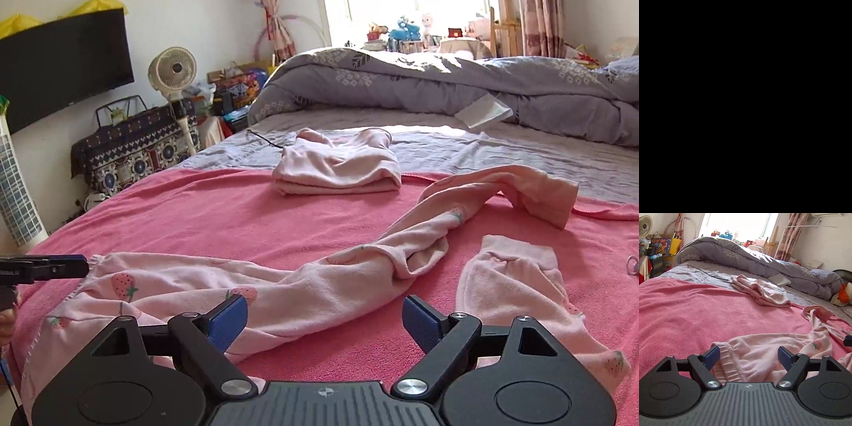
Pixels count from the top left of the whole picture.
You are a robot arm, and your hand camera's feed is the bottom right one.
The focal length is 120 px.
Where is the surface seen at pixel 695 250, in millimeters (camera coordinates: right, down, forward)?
(-413, -557, 825)

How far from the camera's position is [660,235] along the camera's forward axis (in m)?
1.292

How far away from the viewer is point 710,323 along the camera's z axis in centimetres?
25.4

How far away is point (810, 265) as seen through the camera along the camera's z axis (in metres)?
1.890

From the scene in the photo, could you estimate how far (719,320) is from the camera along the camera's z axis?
0.272 m

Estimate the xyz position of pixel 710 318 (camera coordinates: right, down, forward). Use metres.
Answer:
(-0.080, -0.002, 0.269)

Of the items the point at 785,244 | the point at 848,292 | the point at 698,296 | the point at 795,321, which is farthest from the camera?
the point at 785,244

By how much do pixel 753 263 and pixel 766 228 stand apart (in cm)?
244.6

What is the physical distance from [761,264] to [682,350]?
0.988 meters

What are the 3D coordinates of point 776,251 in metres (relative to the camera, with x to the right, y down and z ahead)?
(0.599, -1.321, 2.060)

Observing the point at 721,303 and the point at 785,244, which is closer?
the point at 721,303

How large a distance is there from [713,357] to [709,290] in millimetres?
316

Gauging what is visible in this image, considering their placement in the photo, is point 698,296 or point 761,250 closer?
point 698,296

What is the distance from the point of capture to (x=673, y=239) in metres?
1.473

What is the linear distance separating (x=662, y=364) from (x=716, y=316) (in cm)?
21.8

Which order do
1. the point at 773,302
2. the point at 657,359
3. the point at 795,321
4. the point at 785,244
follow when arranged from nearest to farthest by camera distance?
the point at 657,359 < the point at 795,321 < the point at 773,302 < the point at 785,244

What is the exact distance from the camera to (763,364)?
0.168 m

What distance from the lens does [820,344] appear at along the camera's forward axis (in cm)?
26.7

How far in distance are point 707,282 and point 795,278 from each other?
0.864 metres

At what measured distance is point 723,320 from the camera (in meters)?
0.277

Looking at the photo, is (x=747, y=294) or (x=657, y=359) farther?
(x=747, y=294)

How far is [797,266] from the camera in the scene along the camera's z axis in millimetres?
1080

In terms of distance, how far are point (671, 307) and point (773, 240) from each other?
2589 millimetres
